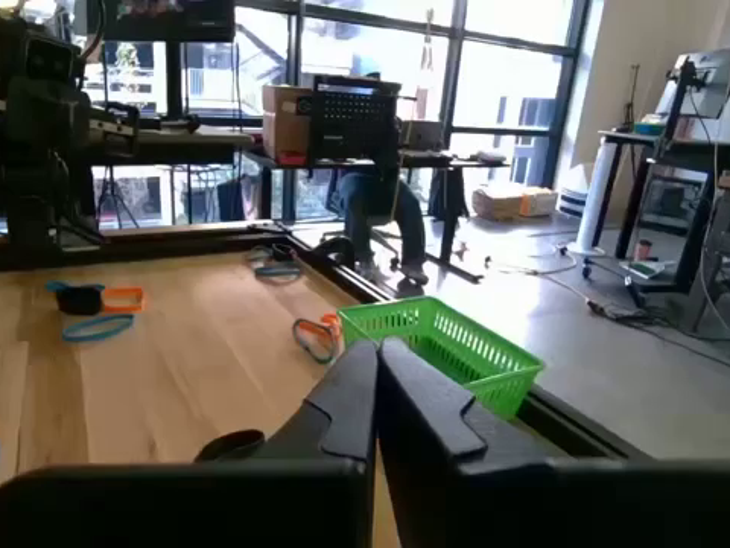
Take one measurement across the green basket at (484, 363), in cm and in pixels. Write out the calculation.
True size ≈ 16.5 cm
Opposite edges: (355, 306), (529, 386)
Size in pixels = √((529 - 355)² + (386 - 306)²) = 192 px
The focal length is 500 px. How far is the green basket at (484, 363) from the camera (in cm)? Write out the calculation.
Distance from the camera = focal length × true size / size in pixels = 500 × 16.5 / 192 = 43.0 cm
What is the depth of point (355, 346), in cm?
9.7
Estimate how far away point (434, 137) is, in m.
3.079
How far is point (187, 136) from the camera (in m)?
1.029
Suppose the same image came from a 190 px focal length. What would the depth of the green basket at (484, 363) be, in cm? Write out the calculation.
Distance from the camera = focal length × true size / size in pixels = 190 × 16.5 / 192 = 16.3 cm
